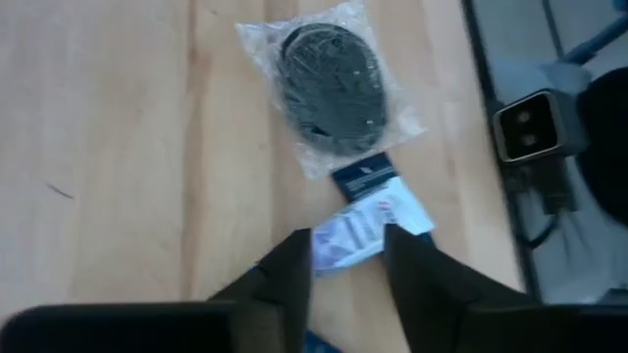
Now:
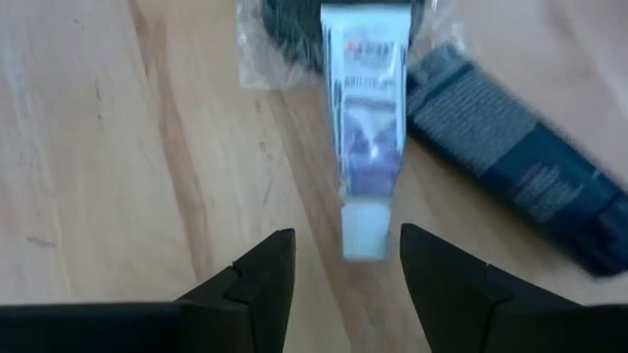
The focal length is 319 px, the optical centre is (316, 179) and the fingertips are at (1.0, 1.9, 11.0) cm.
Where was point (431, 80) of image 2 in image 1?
[372, 174]
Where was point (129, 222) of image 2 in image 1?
[140, 199]
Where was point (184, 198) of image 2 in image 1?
[190, 196]
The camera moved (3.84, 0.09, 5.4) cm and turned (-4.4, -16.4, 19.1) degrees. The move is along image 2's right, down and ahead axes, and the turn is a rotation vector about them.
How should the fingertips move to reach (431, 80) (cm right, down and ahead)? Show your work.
Same point in image 1: (372, 174)
Lens distortion: small
With the camera's turn undone = (372, 174) rotated by (4.4, 16.4, -19.1) degrees = (463, 112)
Disparity in x = 463 - 431 = 32 px
Pixels from centre = 463 - 316 = 147 px
Depth = (focal length × move right - pixels from centre × move ahead) / disparity = (319 × 3.84 - 147 × 5.4) / 32 = (1224.96 - 793.8) / 32 = 431.16 / 32 = 13.5 cm
Right of the camera = (x - centre x) × depth / focal length = (431 - 316) × 13.5 / 319 = 4.9 cm
Down from the camera = (y - centre y) × depth / focal length = (80 - 179) × 13.5 / 319 = -4.2 cm
From the fingertips = (right, down, depth) - fingertips = (4.9, -4.2, 13.5) - (1.0, 1.9, 11.0) = (3.9, -6.1, 2.5) cm
Would closing now pinch that exact spot? no
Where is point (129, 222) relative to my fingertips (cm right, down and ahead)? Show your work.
Same point in image 1: (140, 199)
Lens distortion: small
With the camera's turn undone = (140, 199) rotated by (4.4, 16.4, -19.1) degrees = (255, 210)
Disparity in x = 255 - 129 = 126 px
Pixels from centre = 255 - 316 = -61 px
Depth = (focal length × move right - pixels from centre × move ahead) / disparity = (319 × 3.84 - (-61) × 5.4) / 126 = (1224.96 - (-329.4)) / 126 = 1554.36 / 126 = 12.3 cm
Right of the camera = (x - centre x) × depth / focal length = (129 - 316) × 12.3 / 319 = -7.2 cm
Down from the camera = (y - centre y) × depth / focal length = (222 - 179) × 12.3 / 319 = 1.7 cm
From the fingertips = (right, down, depth) - fingertips = (-7.2, 1.7, 12.3) - (1.0, 1.9, 11.0) = (-8.2, -0.2, 1.3) cm
Would closing now pinch that exact spot? no
